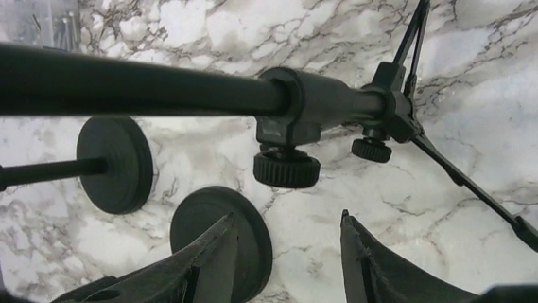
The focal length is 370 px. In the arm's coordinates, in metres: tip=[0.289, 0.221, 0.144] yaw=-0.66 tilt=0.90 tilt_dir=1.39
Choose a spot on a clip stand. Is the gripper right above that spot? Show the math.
Clip stand: at (113, 164)
Spot straight below the gripper: (388, 187)
Gap right in the image: about -0.278 m
Gap up in the image: about 0.012 m
Image right, in the arm's axes = (cos(yaw), sin(yaw)) = (cos(-0.66), sin(-0.66)) = (0.790, -0.613)
Image up, in the arm's axes = (-sin(yaw), cos(yaw)) = (0.613, 0.790)
Move = gap right * image right + gap up * image up = -0.278 * (0.790, -0.613) + 0.012 * (0.613, 0.790) = (-0.212, 0.180) m
Target = tip + move = (0.289, 0.221) + (-0.212, 0.180) = (0.077, 0.401) m
Distance to move = sqrt((-0.212)^2 + 0.180^2) = 0.278 m
Lined up (within 0.02 m)? 0.278 >= 0.02, so no
